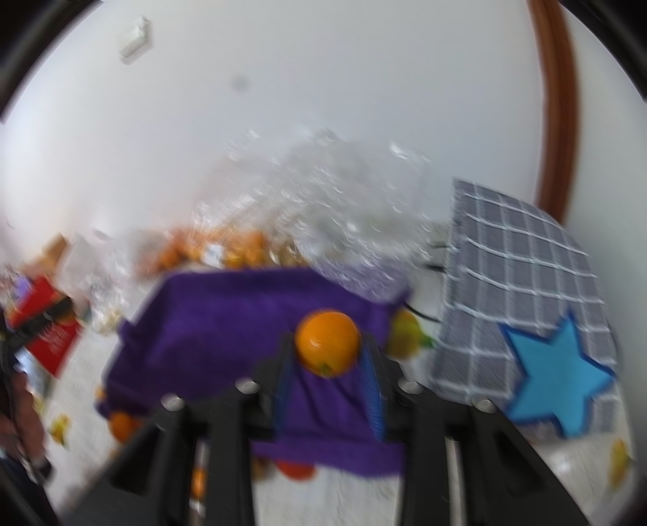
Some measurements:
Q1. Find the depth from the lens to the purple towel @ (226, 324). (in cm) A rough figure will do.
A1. 30 centimetres

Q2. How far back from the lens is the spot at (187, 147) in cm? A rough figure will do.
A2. 39 centimetres

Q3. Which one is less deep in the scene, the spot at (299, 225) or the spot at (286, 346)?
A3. The spot at (286, 346)

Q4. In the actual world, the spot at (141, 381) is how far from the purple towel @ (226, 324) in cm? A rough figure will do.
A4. 15 centimetres

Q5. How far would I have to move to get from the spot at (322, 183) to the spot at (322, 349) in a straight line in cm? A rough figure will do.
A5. 26 centimetres

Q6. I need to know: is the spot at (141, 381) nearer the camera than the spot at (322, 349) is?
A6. No

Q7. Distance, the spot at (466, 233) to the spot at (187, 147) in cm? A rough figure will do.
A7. 51 centimetres

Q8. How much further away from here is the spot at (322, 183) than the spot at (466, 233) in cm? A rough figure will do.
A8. 5 centimetres

